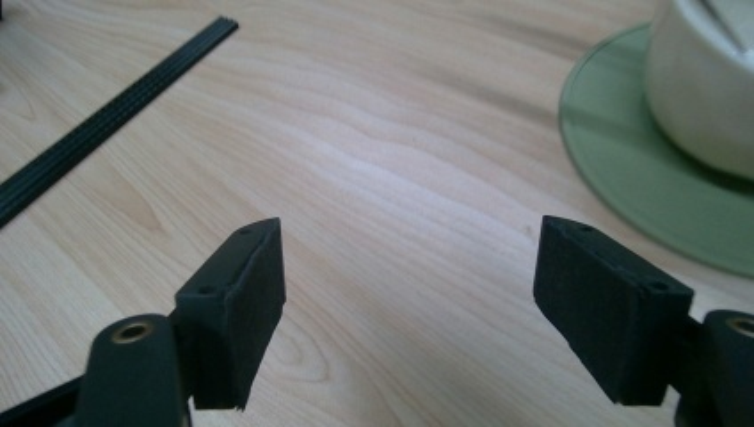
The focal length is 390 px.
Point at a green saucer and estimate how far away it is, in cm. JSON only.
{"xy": [687, 203], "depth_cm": 17.1}
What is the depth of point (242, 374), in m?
0.068
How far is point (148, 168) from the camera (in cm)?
22.1
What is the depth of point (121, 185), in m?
0.217
